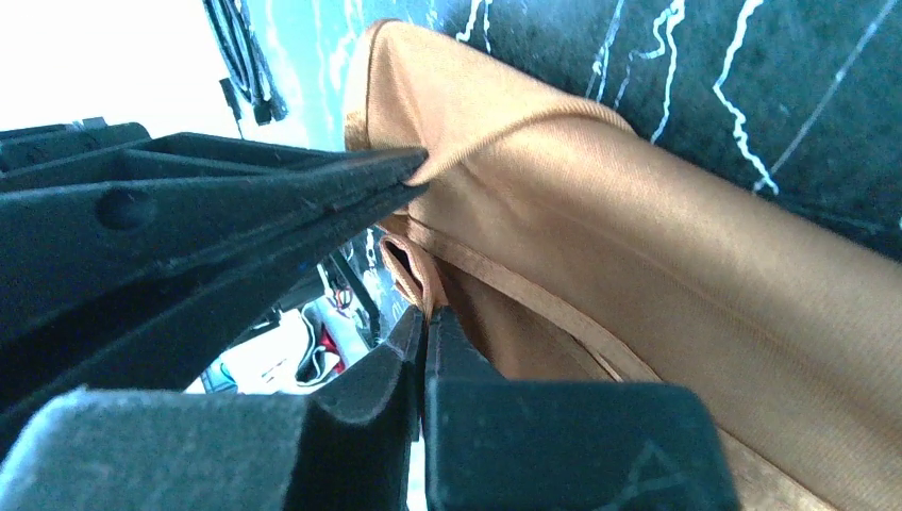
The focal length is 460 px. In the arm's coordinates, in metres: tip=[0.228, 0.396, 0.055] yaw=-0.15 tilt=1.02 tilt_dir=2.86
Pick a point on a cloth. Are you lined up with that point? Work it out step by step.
Cloth: at (618, 272)
Spot straight below the gripper: (465, 296)
Offset right in the image ≈ 0.046 m
Offset up in the image ≈ 0.045 m
Image right, in the arm's axes = (cos(yaw), sin(yaw)) = (cos(-0.15), sin(-0.15)) = (0.989, -0.149)
Image up, in the arm's axes = (-sin(yaw), cos(yaw)) = (0.149, 0.989)
Move = offset right · image right + offset up · image up = 0.046 · (0.989, -0.149) + 0.045 · (0.149, 0.989) = (0.052, 0.038) m
Goal = tip + move = (0.228, 0.396) + (0.052, 0.038) = (0.280, 0.434) m
Distance to move = √(0.052² + 0.038²) = 0.064 m
Lined up (within 0.02 m)? 0.064 ≥ 0.02, so no
